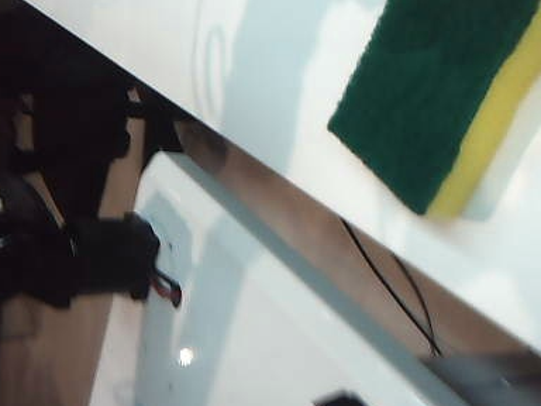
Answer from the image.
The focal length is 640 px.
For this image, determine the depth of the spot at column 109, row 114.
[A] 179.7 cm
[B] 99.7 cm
A
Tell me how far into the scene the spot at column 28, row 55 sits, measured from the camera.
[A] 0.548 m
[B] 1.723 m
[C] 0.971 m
B
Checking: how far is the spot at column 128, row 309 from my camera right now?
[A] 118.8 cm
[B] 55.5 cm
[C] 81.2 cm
B
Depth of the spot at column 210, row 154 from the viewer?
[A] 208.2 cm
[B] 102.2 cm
A
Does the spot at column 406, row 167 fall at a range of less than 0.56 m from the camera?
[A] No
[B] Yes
B
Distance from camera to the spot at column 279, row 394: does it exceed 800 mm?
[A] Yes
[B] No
B
